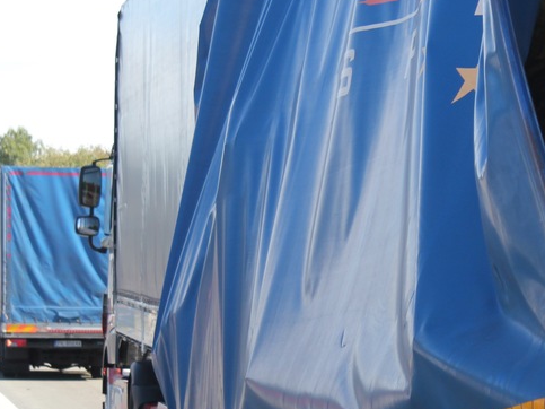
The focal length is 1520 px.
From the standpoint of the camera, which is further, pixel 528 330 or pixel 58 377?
pixel 58 377

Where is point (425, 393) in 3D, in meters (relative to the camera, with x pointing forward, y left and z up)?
(4.14, -0.42, -0.52)

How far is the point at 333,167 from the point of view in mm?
5138

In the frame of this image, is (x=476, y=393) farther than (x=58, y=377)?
No

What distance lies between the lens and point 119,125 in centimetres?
1363

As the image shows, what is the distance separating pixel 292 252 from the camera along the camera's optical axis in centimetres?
545

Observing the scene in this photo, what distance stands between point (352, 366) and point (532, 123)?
1.05 m

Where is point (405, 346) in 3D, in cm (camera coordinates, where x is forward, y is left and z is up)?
(423, -37, -40)

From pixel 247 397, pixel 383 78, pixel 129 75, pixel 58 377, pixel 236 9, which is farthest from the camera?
pixel 58 377

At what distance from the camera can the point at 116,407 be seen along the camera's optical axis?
13490 mm

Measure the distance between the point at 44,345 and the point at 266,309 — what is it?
2434 centimetres

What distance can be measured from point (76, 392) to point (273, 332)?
2195 centimetres

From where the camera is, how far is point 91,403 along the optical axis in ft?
80.2

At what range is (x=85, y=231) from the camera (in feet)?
49.5

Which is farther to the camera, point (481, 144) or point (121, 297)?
point (121, 297)

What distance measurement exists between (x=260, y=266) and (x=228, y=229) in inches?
20.6

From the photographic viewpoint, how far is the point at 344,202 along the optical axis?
16.4 ft

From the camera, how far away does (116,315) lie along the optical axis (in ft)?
44.5

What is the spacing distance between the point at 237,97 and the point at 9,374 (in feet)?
86.6

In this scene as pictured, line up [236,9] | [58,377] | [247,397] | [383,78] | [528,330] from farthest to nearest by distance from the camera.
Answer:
[58,377] > [236,9] > [247,397] > [383,78] > [528,330]

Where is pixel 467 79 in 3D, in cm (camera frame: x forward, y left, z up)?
(421, -54, 35)

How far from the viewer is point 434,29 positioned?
432 cm

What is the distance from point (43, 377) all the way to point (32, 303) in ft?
8.46
